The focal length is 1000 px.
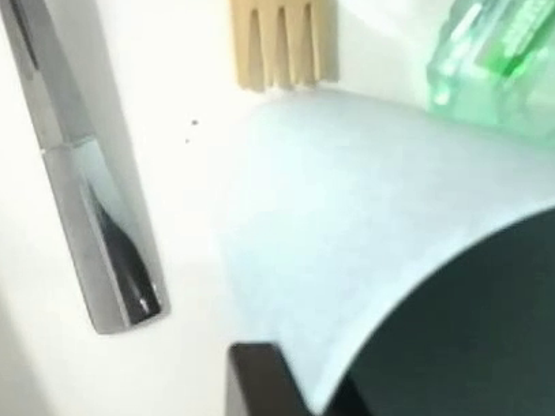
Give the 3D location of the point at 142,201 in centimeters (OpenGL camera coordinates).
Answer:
(-3.6, 0.2, -26.3)

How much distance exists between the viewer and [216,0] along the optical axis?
25.2 centimetres

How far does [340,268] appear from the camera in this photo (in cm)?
16.6

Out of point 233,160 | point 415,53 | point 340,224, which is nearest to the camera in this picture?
point 340,224

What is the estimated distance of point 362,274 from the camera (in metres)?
0.159

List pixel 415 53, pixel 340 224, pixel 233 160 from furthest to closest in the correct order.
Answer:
1. pixel 415 53
2. pixel 233 160
3. pixel 340 224

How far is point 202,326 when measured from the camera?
28.2 centimetres

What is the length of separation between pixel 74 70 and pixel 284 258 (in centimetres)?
9.1

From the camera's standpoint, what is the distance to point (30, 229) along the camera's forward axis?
25.5 cm

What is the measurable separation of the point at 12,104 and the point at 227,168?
5.5cm

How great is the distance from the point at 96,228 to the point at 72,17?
2.11 inches

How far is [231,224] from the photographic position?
0.228 metres

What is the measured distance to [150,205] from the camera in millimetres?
264

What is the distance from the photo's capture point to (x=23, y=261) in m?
0.257

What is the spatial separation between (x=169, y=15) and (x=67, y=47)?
0.026m

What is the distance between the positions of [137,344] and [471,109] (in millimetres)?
107

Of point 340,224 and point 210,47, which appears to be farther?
point 210,47

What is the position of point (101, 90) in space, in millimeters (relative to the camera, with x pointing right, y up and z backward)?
(-44, 29, -250)

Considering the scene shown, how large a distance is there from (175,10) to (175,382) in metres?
0.105

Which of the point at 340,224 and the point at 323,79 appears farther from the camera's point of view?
the point at 323,79

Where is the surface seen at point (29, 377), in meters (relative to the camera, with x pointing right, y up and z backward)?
(-0.069, -0.047, -0.269)

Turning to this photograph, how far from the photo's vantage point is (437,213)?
0.532 ft

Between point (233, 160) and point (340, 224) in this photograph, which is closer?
point (340, 224)
